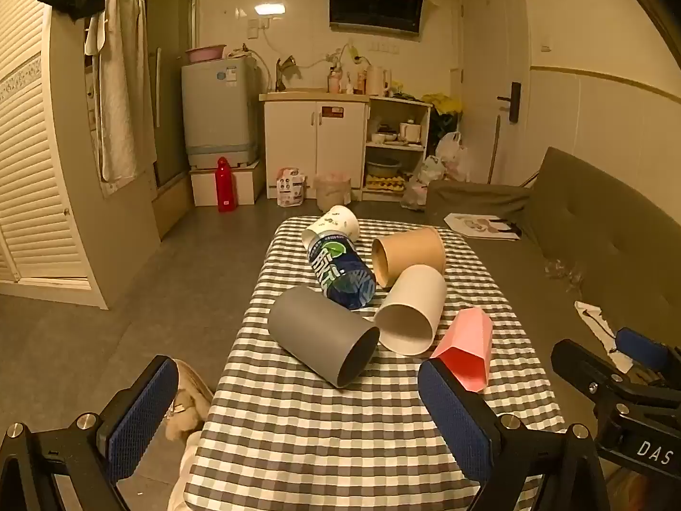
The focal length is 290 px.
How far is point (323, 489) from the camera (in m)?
0.19
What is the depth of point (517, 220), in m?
1.10
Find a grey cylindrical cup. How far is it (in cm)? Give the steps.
Location: (325, 335)
Edge pixels: (301, 361), (339, 305)
Size in pixels = √((339 - 301)² + (361 - 305)²) = 68 px
True size ≈ 6.5 cm
Distance = focal length · true size / size in pixels = 290 · 6.5 / 68 = 27.7 cm
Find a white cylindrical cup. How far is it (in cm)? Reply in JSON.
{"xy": [407, 320], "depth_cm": 33.6}
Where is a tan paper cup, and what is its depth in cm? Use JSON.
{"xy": [415, 247], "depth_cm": 37.7}
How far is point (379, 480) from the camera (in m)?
0.19
